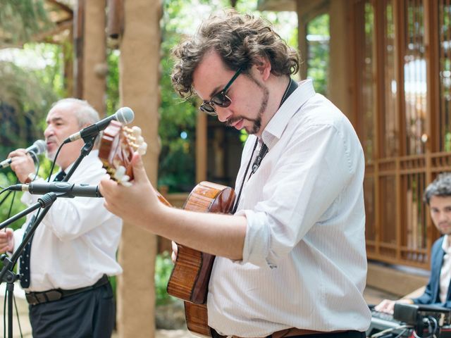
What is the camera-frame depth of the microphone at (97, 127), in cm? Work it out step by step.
Opposite edges: (64, 140), (134, 117)
Actual span across the line of sight ~ 25.7 cm
Span in pixels = sqrt((134 - 64)**2 + (140 - 117)**2) = 74 px
Focal length ~ 620 px
Depth = focal length * actual span / span in pixels = 620 * 25.7 / 74 = 215.3 cm
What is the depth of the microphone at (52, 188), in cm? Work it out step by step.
Opposite edges: (6, 187), (101, 195)
Actual span across the line of sight ~ 30.6 cm
Span in pixels = sqrt((101 - 6)**2 + (195 - 187)**2) = 95 px
Depth = focal length * actual span / span in pixels = 620 * 30.6 / 95 = 199.7 cm
